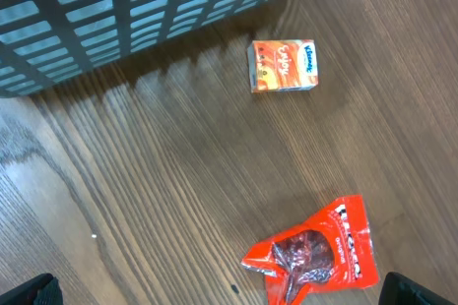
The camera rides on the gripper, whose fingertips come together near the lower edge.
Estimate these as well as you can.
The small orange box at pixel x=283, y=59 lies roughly 30.6 centimetres from the fingertips.
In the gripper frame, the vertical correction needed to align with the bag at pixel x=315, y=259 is 15.5 centimetres down.
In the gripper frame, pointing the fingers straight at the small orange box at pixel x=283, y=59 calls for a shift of 6.7 centimetres to the right and 3.5 centimetres up.
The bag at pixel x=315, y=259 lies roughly 27.0 centimetres from the fingertips.
